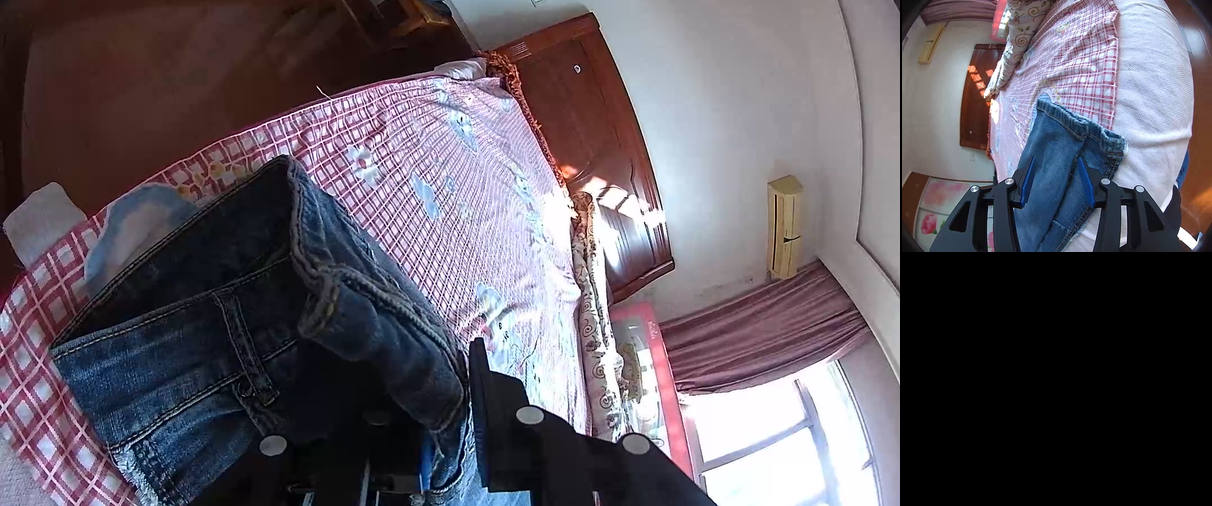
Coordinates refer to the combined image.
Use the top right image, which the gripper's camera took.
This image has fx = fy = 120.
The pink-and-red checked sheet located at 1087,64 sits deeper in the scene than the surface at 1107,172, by 2.9 cm.
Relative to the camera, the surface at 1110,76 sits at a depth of 11.1 cm.
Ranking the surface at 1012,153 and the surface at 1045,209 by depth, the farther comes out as the surface at 1012,153.
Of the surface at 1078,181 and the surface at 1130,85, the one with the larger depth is the surface at 1078,181.
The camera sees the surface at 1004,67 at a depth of 61.5 cm.
